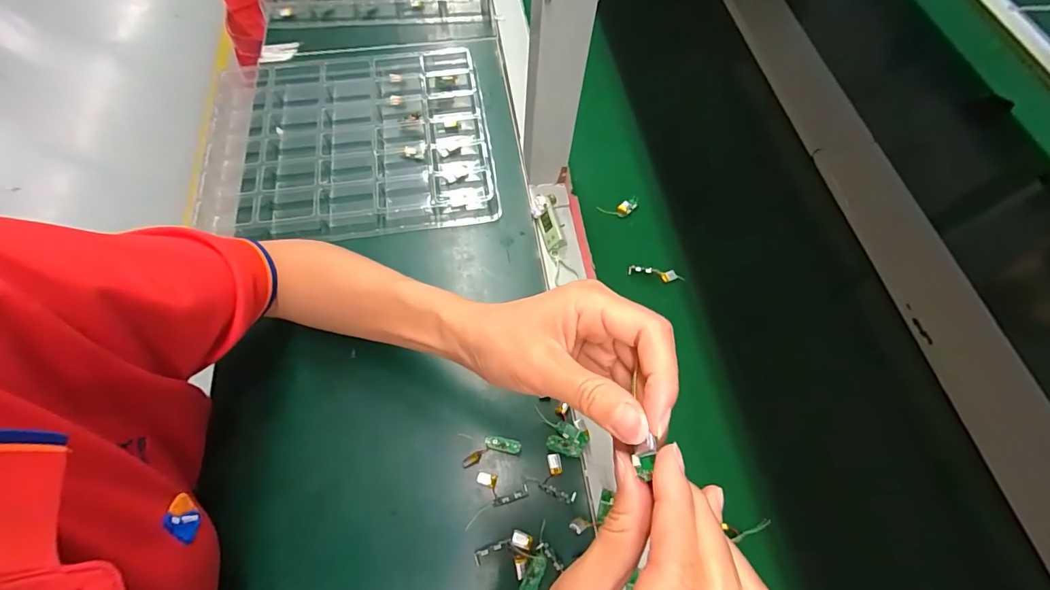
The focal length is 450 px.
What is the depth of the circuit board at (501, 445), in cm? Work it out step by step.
Endpoints: (484, 440), (521, 449)
Real span ≈ 3.1 cm
Span in the image = sqrt((521 - 484)^2 + (449 - 440)^2) = 38 px
Distance = focal length * real span / span in the image = 450 * 3.1 / 38 = 36.7 cm
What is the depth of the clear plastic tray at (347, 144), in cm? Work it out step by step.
Endpoints: (202, 169), (490, 136)
Real span ≈ 32.0 cm
Span in the image = sqrt((490 - 202)^2 + (169 - 136)^2) = 290 px
Distance = focal length * real span / span in the image = 450 * 32.0 / 290 = 49.7 cm
